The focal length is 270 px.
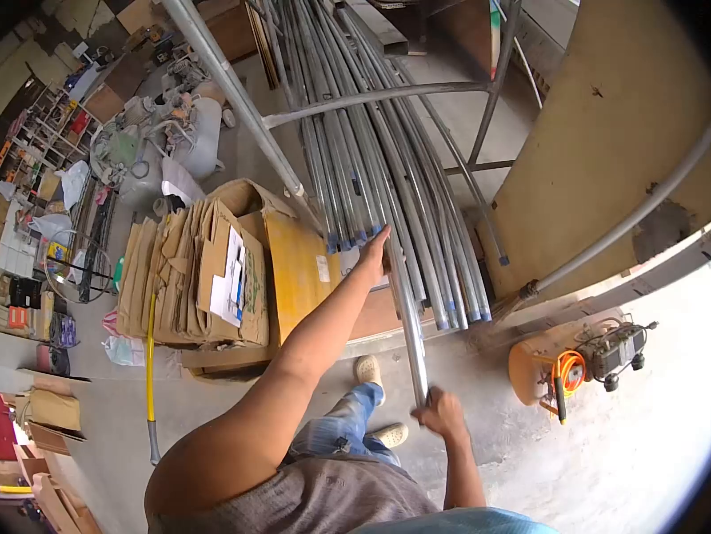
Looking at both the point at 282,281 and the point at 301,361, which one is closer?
the point at 301,361

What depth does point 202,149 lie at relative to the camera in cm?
137.7

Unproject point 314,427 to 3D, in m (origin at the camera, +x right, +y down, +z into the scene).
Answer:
(-0.102, 0.430, 0.633)

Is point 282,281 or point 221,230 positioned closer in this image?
point 221,230

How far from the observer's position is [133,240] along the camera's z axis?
0.623 m

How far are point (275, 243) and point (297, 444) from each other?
0.612 m

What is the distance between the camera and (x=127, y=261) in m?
0.597

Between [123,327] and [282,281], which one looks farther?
[282,281]

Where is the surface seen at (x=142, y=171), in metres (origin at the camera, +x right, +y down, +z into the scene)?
(-1.356, -0.620, 1.278)

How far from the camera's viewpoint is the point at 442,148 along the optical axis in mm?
1390

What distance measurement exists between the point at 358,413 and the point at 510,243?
0.818 meters

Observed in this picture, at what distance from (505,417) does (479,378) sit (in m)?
0.293

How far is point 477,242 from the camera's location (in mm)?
1215

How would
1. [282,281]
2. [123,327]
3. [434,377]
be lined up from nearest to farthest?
[123,327]
[282,281]
[434,377]

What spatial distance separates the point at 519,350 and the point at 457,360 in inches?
14.99

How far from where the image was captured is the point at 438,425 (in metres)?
0.434

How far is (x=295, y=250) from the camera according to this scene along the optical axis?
938 mm

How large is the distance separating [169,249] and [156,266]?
0.223 ft

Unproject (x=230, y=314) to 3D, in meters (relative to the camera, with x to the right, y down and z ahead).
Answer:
(-0.295, 0.114, 0.593)

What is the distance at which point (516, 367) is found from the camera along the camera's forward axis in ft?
3.249

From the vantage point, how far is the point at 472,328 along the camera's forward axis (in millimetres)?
1287

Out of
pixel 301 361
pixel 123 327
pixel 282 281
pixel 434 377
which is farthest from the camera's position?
pixel 434 377

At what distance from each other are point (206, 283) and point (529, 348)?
119.2 centimetres
